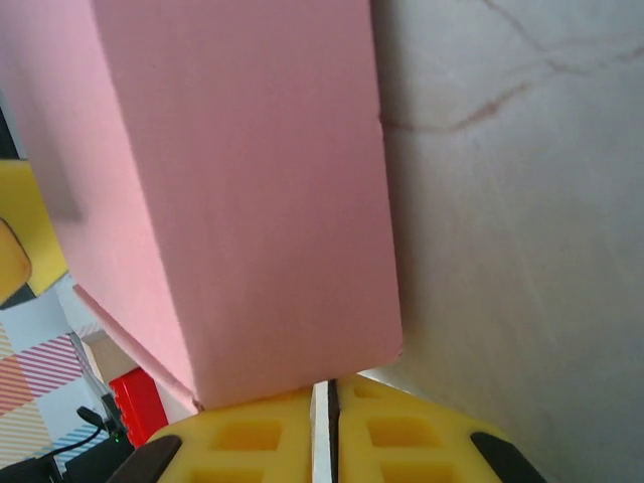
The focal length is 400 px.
measured depth of pixel [346, 168]: 0.07 m
depth reading for pixel [502, 141]: 0.06 m
z offset pixel [62, 169] from pixel [399, 73]: 0.04 m
pixel [481, 209] depth (from camera): 0.06 m
measured depth of pixel [417, 399]: 0.07 m
